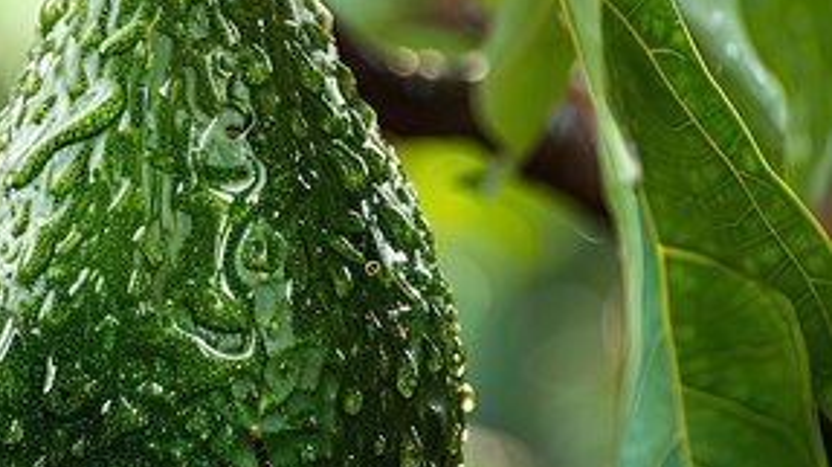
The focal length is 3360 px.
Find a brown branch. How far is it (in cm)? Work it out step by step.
Pixel: (459, 120)
Opposite edges: (340, 50), (598, 178)
Apparent span = sqrt((598 - 340)^2 + (178 - 50)^2) = 288 px
Actual span: about 4.7 cm
Depth = focal length * actual span / apparent span = 3360 * 4.7 / 288 = 54.8 cm
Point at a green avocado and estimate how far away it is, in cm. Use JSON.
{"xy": [184, 340], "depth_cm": 41.2}
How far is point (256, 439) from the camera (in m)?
0.41
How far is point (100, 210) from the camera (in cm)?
42.0
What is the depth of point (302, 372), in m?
0.41
